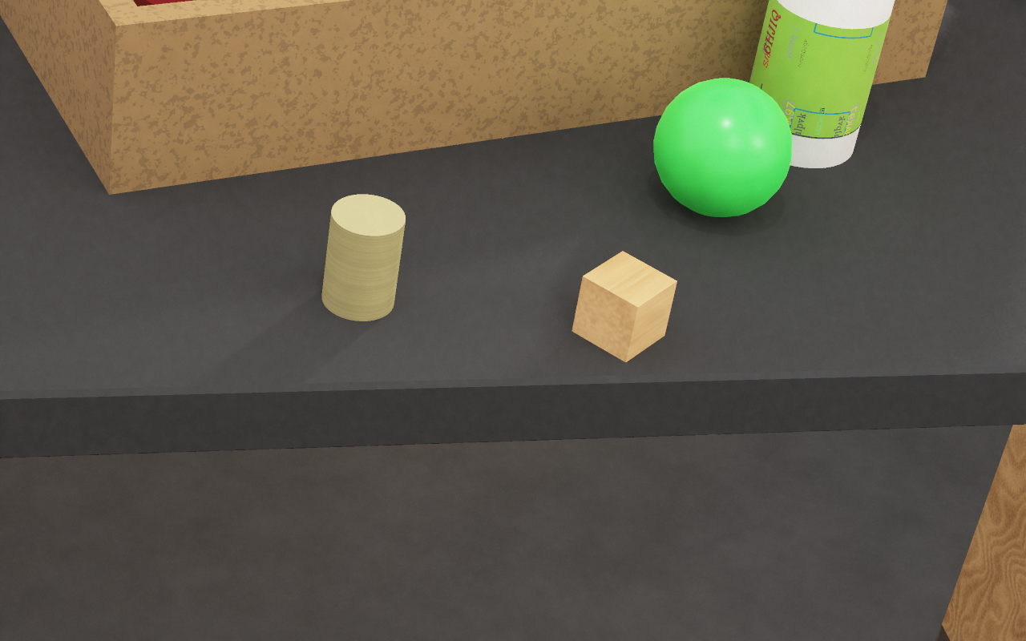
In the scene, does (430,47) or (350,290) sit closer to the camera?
(350,290)

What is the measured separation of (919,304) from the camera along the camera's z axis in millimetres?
872

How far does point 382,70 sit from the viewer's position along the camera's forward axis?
34.60 inches

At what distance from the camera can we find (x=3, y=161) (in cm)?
86.1

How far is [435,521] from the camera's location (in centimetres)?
187.2

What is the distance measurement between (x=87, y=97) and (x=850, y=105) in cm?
32.1

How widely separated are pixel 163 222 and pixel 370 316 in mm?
96

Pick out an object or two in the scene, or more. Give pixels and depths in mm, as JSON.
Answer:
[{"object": "cube", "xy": [624, 306], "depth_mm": 801}, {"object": "ball", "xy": [723, 147], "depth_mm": 865}]

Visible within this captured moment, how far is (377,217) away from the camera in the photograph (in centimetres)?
79.7

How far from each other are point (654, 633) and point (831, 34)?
3.176 ft

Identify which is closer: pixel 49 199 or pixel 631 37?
pixel 49 199

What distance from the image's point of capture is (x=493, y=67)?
90.4 centimetres

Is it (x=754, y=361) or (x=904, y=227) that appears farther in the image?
(x=904, y=227)

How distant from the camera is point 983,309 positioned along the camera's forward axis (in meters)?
0.876

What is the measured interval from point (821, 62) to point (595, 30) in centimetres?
9.6

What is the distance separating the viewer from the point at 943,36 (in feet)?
3.501

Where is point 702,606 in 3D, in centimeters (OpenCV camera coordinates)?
(15.9, 24.1, 183.3)

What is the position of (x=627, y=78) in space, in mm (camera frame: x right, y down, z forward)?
(49, -105, 943)
